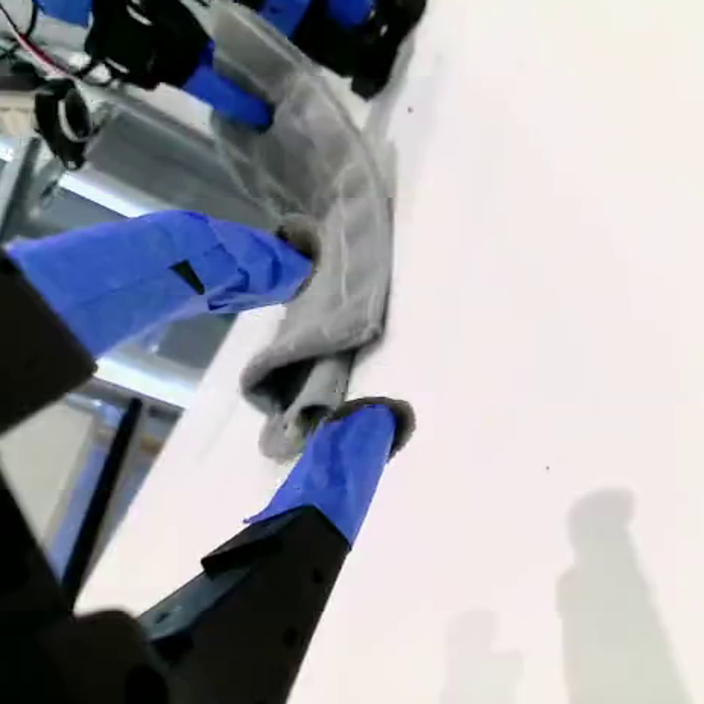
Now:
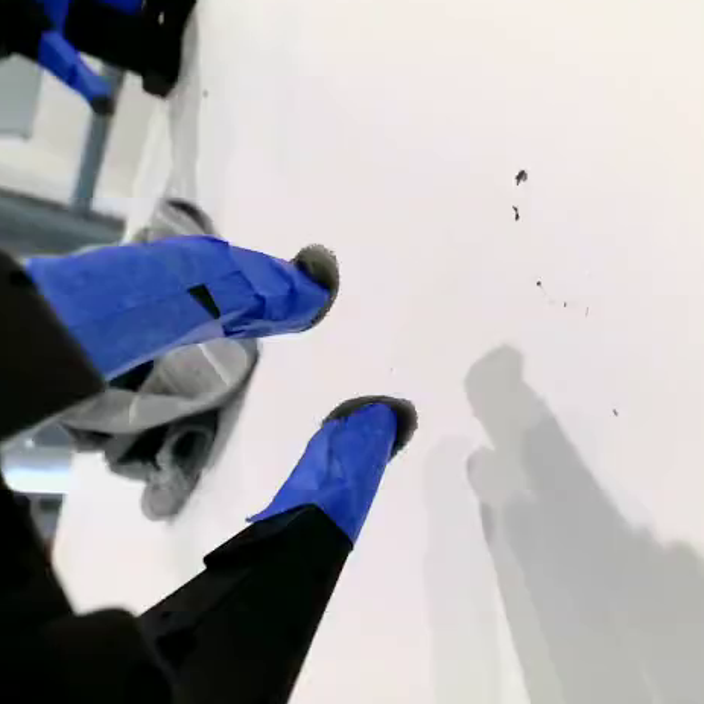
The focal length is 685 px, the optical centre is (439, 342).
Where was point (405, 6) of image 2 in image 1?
[657, 88]
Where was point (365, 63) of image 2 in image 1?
[594, 135]
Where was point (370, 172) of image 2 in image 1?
[573, 253]
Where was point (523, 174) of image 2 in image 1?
out of view
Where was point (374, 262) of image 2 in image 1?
[556, 352]
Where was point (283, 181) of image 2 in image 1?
[470, 227]
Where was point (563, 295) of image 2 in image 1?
out of view
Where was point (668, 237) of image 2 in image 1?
out of view
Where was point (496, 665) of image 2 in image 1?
out of view
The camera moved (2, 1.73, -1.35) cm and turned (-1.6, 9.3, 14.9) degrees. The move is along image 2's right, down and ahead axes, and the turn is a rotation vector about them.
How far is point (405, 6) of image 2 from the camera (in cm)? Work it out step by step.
Same point in image 1: (657, 88)
Lens distortion: small
With the camera's turn undone = (657, 88) rotated by (1.6, -9.3, -14.9) degrees = (470, 41)
Disparity in x = 470 − 405 = 65 px
Pixels from centre = 470 − 439 = 31 px
Depth = (focal length × move right − pixels from centre × move ahead) / disparity = (685 × 2 − 31 × (-1.35)) / 65 = (1370 − (-41.85)) / 65 = 1411.85 / 65 = 21.7 cm
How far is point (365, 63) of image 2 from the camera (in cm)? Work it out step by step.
Same point in image 1: (594, 135)
Lens distortion: small
With the camera's turn undone = (594, 135) rotated by (1.6, -9.3, -14.9) degrees = (422, 99)
Disparity in x = 422 − 365 = 57 px
Pixels from centre = 422 − 439 = -17 px
Depth = (focal length × move right − pixels from centre × move ahead) / disparity = (685 × 2 − (-17) × (-1.35)) / 57 = (1370 − 22.95) / 57 = 1347.05 / 57 = 23.6 cm
